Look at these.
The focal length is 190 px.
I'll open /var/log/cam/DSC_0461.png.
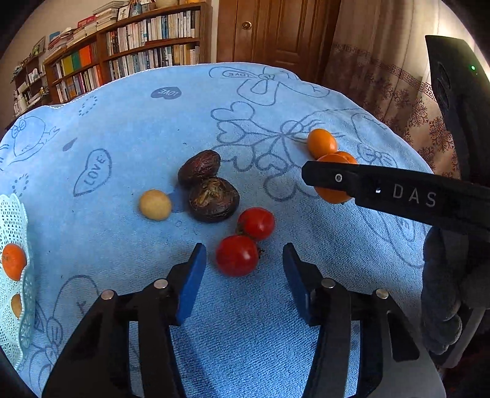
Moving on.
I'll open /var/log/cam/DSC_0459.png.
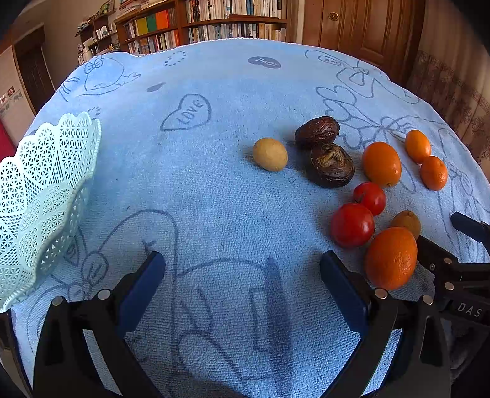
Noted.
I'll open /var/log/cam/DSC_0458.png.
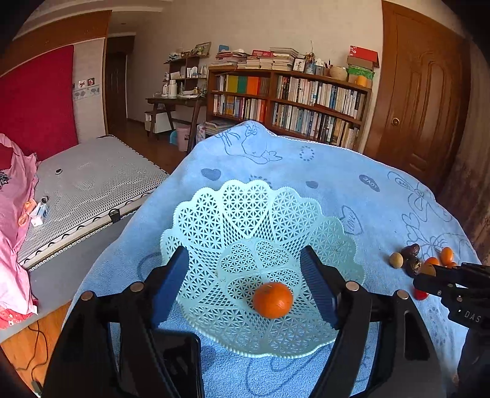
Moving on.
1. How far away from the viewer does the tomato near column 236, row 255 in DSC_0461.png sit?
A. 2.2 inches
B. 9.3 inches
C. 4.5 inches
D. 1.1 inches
C.
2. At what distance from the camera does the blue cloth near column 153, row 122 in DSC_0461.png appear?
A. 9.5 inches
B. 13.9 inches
A.
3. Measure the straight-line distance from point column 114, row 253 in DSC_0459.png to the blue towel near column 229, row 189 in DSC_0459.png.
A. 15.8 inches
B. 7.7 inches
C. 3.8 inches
C.
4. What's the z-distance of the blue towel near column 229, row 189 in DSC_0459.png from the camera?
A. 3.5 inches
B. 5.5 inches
B.
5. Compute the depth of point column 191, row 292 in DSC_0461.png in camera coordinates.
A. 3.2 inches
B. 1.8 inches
A.
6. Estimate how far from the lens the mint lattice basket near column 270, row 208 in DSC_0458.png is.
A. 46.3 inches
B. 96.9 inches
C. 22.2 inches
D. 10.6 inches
D.
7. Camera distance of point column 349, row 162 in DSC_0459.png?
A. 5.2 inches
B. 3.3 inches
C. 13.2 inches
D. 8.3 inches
A.
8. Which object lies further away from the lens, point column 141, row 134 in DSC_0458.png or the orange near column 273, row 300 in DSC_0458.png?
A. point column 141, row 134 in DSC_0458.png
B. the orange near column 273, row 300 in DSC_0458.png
A.
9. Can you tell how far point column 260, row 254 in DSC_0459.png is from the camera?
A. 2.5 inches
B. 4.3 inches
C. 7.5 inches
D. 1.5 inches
B.
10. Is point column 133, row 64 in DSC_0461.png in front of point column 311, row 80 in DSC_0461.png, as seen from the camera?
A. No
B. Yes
B.
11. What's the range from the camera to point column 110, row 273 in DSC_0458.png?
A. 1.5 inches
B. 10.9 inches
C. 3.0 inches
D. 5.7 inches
D.
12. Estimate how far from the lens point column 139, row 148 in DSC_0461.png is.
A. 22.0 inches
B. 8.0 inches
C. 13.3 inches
B.
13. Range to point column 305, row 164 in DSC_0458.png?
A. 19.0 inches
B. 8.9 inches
A.
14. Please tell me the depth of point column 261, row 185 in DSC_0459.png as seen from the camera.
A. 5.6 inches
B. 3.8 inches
A.
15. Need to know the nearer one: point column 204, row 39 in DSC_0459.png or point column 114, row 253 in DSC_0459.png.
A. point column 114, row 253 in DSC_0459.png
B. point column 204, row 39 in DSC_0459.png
A.
